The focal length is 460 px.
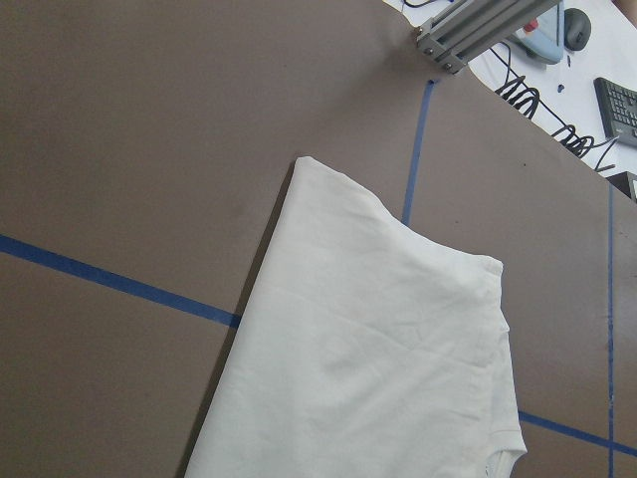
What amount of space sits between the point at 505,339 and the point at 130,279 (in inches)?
15.77

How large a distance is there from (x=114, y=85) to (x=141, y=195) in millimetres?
88

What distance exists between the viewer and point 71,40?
13.44 inches

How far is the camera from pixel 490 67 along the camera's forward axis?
2.620 feet

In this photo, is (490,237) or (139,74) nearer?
(139,74)

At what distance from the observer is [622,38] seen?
3.884 feet

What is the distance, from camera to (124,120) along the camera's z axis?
1.147 ft

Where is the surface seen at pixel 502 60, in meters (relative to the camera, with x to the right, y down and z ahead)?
(0.326, -0.324, 0.825)

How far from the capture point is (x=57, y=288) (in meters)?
0.303

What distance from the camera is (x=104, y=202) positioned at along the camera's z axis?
0.329 metres

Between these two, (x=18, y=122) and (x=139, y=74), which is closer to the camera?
(x=18, y=122)

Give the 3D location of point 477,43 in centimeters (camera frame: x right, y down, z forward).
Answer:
(18.0, -22.6, 52.7)

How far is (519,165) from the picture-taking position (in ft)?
2.038

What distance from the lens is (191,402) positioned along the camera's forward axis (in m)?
0.332

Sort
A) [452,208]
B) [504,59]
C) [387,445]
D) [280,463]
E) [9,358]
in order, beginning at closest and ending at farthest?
[9,358]
[280,463]
[387,445]
[452,208]
[504,59]

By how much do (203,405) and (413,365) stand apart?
205 mm

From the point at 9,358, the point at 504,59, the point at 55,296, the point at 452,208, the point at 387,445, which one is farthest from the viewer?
the point at 504,59

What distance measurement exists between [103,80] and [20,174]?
0.095 metres

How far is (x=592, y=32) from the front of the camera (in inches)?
43.12

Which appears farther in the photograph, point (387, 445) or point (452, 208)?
point (452, 208)

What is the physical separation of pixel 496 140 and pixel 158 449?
52.4cm

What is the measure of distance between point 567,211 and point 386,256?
35.9 cm

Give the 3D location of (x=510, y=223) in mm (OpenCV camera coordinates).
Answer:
(240, -23, 583)
